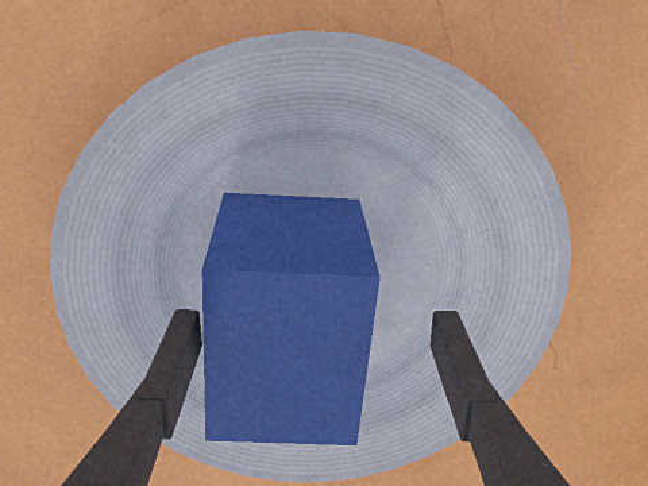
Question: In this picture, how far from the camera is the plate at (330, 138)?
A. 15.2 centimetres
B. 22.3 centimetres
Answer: A

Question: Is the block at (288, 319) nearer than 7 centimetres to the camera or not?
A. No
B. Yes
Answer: A

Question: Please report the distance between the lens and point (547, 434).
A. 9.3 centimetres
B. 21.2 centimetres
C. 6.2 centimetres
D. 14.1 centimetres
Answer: B

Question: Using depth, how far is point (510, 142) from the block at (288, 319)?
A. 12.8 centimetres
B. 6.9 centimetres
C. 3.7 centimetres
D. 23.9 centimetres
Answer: B

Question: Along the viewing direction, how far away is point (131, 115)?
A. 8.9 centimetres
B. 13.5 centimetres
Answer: B

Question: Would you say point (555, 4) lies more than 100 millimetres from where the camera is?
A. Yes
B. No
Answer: A

